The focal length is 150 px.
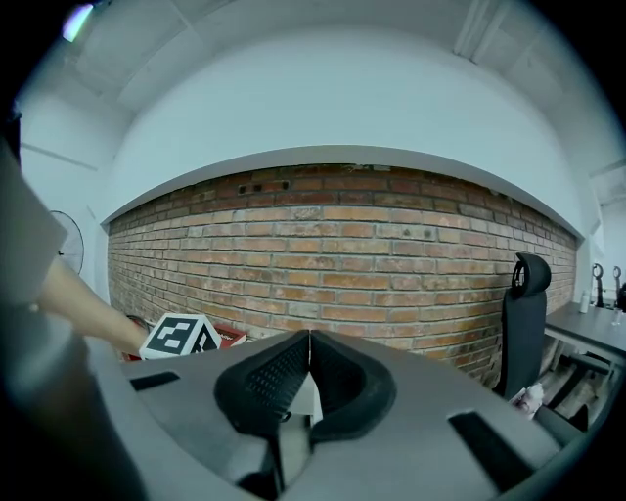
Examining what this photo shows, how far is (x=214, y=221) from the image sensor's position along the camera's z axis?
56.5 centimetres

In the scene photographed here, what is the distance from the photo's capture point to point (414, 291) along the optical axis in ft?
1.451

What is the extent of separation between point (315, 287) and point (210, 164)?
23.13 inches

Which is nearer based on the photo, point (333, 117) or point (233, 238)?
point (333, 117)

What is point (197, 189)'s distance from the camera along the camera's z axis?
59.2 cm

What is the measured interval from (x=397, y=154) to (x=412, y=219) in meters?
0.221

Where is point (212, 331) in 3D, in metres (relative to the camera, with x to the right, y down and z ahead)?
(-0.130, 0.100, 0.155)

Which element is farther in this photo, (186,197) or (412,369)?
(186,197)

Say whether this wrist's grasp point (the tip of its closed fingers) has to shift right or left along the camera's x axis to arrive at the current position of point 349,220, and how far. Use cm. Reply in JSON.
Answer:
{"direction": "right", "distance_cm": 12.9}

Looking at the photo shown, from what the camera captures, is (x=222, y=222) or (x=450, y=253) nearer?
(x=450, y=253)

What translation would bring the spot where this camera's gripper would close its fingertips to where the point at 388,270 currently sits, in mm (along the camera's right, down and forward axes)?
(257, 5, 352)

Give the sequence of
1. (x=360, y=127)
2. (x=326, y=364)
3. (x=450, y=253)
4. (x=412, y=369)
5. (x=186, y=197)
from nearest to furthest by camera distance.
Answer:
(x=412, y=369) → (x=326, y=364) → (x=360, y=127) → (x=450, y=253) → (x=186, y=197)

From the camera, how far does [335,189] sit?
0.494m

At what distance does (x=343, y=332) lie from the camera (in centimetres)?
47.4

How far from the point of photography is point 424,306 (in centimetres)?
43.3

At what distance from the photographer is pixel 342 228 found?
19.17 inches

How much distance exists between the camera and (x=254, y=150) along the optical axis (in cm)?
40.0

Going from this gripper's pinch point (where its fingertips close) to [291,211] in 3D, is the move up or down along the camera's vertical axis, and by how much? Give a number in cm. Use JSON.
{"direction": "up", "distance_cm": 20.1}

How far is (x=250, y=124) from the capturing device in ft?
1.344

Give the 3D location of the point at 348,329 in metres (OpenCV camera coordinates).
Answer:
(0.121, 0.264, 0.472)

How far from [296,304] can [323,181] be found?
1.477 ft

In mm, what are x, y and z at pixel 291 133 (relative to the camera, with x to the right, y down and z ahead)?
(-67, -372, 383)

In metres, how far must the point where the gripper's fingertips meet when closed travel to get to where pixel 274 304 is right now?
0.450

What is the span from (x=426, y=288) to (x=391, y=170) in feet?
1.436

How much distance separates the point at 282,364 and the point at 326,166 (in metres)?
0.578

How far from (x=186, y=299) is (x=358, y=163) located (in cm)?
95.4

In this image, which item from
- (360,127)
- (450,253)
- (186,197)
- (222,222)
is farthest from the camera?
(186,197)
